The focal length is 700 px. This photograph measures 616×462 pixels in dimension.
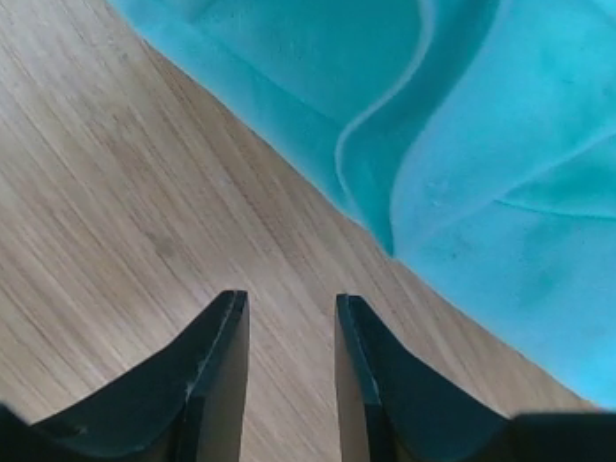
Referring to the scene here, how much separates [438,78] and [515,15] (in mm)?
29

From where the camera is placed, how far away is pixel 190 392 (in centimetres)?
9.1

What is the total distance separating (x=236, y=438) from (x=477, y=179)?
0.098 meters

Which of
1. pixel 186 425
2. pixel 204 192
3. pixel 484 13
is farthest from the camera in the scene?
pixel 204 192

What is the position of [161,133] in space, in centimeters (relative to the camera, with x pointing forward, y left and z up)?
(17.9, 3.8, 2.5)

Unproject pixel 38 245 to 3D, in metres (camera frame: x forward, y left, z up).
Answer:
(0.183, 0.072, -0.004)

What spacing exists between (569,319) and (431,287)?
4.1 centimetres

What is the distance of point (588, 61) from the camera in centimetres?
18.3

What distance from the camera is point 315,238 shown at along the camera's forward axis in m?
0.197

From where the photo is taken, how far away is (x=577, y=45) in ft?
0.601

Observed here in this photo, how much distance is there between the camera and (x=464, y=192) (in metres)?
0.185

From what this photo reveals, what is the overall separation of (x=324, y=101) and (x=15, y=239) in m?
0.089

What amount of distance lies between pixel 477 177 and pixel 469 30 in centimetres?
3.9

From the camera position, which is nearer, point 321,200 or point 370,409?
point 370,409

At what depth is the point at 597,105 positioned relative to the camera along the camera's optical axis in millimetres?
184

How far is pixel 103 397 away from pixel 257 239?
0.353ft

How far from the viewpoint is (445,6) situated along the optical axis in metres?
0.164

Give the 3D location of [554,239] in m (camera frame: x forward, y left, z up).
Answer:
(0.201, -0.071, -0.003)

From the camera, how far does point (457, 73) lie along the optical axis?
16.9 cm

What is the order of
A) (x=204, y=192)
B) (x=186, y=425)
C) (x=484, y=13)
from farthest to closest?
(x=204, y=192)
(x=484, y=13)
(x=186, y=425)

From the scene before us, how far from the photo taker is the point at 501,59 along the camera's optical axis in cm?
17.7

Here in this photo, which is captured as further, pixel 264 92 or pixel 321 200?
pixel 321 200

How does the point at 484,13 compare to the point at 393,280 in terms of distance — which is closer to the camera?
the point at 484,13
